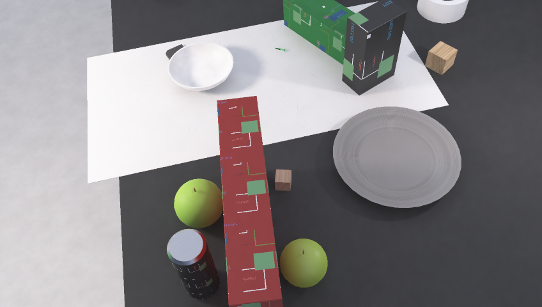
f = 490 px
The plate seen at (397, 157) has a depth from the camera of 0.868 m.
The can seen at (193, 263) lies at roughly 0.636 m from the camera.
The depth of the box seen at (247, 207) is 0.605 m.
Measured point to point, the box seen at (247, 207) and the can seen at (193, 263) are 0.108 m apart.
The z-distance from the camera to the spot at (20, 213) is 1.605 m.
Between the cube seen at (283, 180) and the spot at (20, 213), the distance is 1.156 m.
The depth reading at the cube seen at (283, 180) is 0.828 m.
